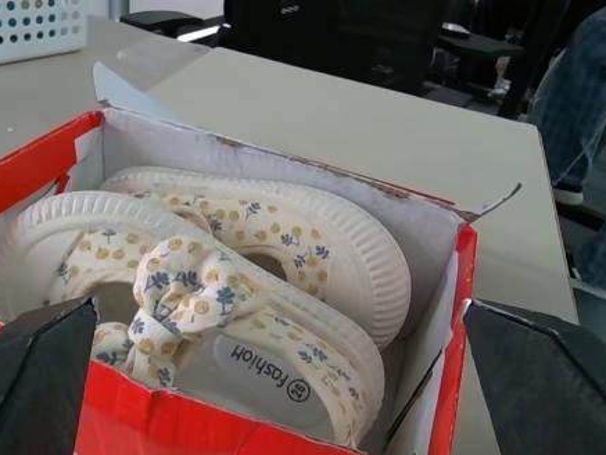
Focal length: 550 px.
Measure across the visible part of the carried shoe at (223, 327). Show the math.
Actual span ≈ 15.4 cm
Edges: (11, 229), (381, 401)
Apparent span = √((381 - 11)² + (401 - 229)²) = 408 px
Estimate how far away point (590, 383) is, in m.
0.070
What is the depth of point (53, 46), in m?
0.503
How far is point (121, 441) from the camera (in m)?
0.165
